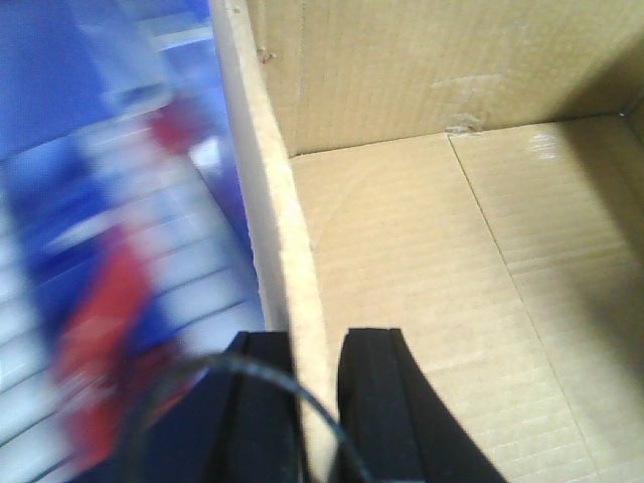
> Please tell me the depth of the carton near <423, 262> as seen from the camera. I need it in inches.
12.5 in
